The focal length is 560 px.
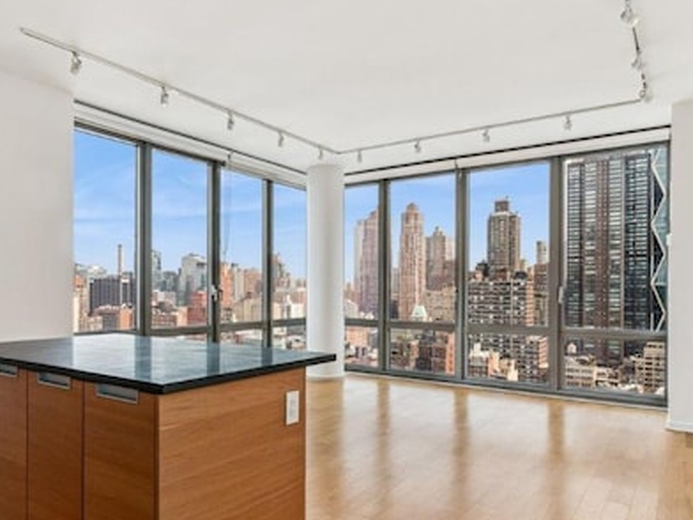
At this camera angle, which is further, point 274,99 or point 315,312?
point 315,312

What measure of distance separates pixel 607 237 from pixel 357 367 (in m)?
3.55

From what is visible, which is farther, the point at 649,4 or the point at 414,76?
the point at 414,76

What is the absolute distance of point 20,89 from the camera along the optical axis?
4.18 m

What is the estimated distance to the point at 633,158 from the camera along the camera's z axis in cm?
615

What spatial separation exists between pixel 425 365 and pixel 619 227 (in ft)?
9.15

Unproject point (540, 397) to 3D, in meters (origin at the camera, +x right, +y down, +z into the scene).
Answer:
(2.13, 1.53, 6.24)

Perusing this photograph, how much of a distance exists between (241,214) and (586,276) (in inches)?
160

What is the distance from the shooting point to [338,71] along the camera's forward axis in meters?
4.32

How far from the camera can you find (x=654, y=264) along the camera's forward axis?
5934 millimetres

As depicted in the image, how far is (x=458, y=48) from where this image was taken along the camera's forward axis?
3933 millimetres

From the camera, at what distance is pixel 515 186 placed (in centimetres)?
681

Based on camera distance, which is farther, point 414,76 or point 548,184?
point 548,184

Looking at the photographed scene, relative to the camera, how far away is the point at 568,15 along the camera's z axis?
3.49 metres

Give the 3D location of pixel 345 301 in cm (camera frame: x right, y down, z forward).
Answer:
(-3, 62, 811)

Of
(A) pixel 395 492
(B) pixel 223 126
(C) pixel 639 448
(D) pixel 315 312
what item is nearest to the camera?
(A) pixel 395 492

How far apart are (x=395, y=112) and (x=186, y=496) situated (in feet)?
14.1

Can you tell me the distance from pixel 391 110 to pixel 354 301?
3449mm

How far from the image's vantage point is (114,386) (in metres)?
1.69

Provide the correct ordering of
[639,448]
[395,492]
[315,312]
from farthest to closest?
[315,312], [639,448], [395,492]

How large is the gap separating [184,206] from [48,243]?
1.97m

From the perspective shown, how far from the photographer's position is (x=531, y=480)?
349cm

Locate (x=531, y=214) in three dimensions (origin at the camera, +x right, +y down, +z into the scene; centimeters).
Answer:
(212, -50, 667)
